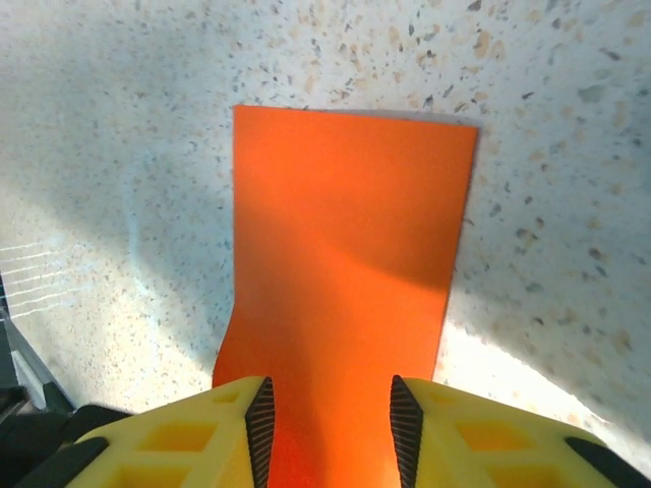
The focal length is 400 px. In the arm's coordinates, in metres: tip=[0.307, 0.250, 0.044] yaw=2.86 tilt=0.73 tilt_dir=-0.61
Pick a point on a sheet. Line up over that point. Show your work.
Sheet: pixel (352, 233)
Spot straight below the gripper: (410, 339)
Gap right in the picture ≈ -0.021 m
Gap up in the picture ≈ 0.030 m
Picture right, in the arm's axes = (cos(yaw), sin(yaw)) = (cos(2.86), sin(2.86)) = (-0.961, 0.278)
Picture up, in the arm's axes = (-sin(yaw), cos(yaw)) = (-0.278, -0.961)
Move = gap right × picture right + gap up × picture up = -0.021 × (-0.961, 0.278) + 0.030 × (-0.278, -0.961) = (0.012, -0.035) m
Target = tip + move = (0.307, 0.250) + (0.012, -0.035) = (0.319, 0.215) m
Distance to move = √(0.012² + (-0.035)²) = 0.037 m
Lined up before the move (within 0.02 m)? 0.037 ≥ 0.02, so no
